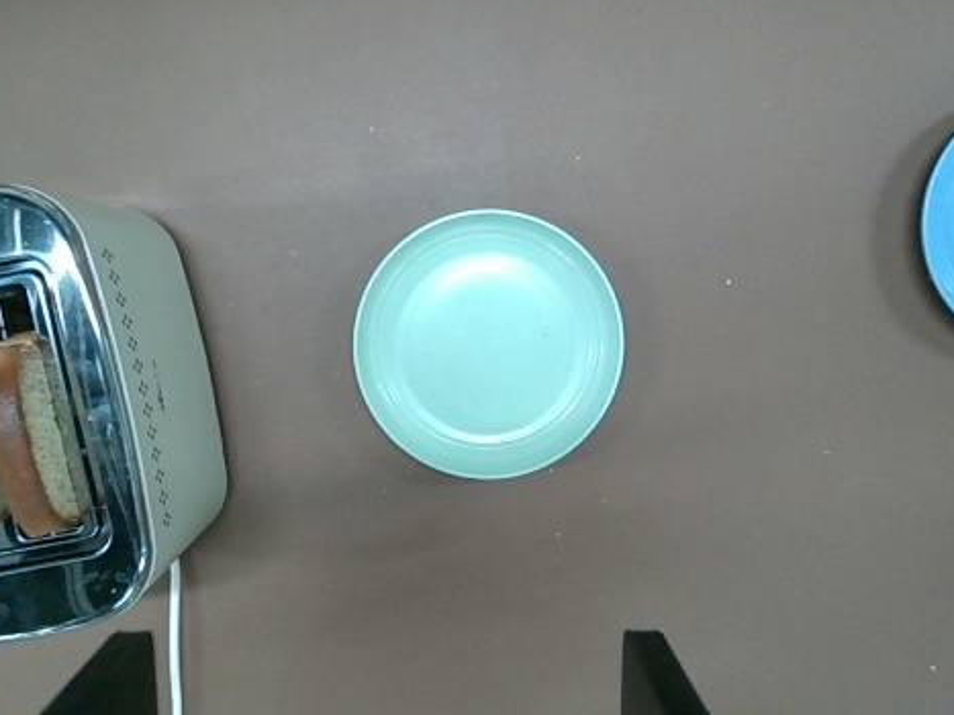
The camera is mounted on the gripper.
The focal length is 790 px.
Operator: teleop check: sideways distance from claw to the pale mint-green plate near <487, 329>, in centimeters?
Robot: 4.4 cm right.
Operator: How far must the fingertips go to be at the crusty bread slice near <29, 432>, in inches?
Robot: That's about 11.8 in.
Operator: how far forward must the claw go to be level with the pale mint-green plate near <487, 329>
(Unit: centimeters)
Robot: Approximately 43.6 cm.
